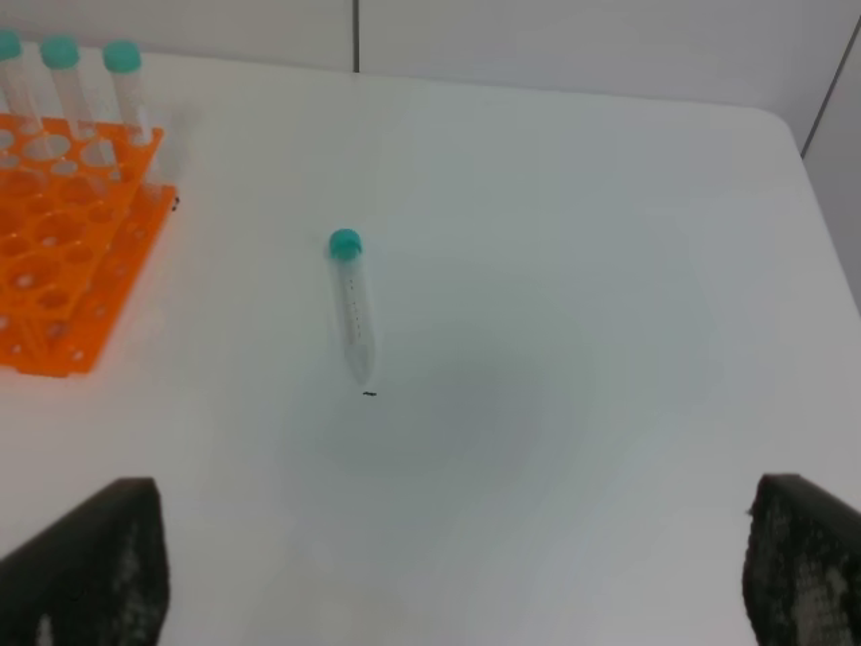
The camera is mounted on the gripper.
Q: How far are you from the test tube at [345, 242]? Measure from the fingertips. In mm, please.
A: 438
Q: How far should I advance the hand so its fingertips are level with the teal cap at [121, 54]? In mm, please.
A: 401
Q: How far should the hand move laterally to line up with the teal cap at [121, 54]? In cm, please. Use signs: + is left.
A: 16.8
